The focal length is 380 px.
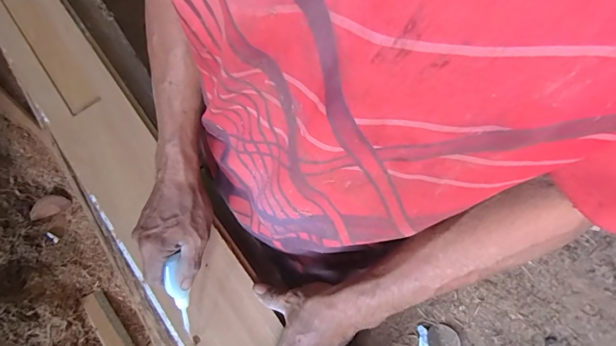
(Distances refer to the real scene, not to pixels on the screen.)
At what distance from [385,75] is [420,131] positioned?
0.169 feet

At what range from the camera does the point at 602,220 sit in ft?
0.903

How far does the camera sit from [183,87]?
38.6 centimetres

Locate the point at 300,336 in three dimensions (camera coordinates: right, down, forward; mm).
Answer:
(-9, 178, 412)

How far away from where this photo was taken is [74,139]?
1.797 feet

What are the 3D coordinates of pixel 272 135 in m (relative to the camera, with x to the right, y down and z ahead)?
(-0.032, -0.033, 0.336)

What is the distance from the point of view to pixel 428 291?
1.190ft

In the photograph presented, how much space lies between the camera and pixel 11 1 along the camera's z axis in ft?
2.049

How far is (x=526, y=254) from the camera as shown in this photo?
332mm

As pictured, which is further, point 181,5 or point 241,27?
point 181,5

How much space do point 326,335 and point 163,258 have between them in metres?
0.192

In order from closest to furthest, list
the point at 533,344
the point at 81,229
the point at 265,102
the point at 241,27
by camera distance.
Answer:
the point at 241,27 → the point at 265,102 → the point at 81,229 → the point at 533,344

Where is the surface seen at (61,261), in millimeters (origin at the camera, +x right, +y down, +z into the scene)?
(-643, 230, 925)

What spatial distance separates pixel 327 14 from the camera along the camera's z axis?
207mm

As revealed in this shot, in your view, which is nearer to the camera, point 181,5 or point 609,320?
point 181,5

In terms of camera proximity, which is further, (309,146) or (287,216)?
(287,216)

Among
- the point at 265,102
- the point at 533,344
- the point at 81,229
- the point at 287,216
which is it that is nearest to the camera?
the point at 265,102

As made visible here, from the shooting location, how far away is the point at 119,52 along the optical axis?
2.096 ft

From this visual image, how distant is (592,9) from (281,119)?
0.200 m

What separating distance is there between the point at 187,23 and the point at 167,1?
0.093 meters

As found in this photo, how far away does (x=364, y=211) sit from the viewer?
354 millimetres

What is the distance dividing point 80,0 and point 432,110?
74.8 centimetres

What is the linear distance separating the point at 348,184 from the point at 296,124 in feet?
0.218
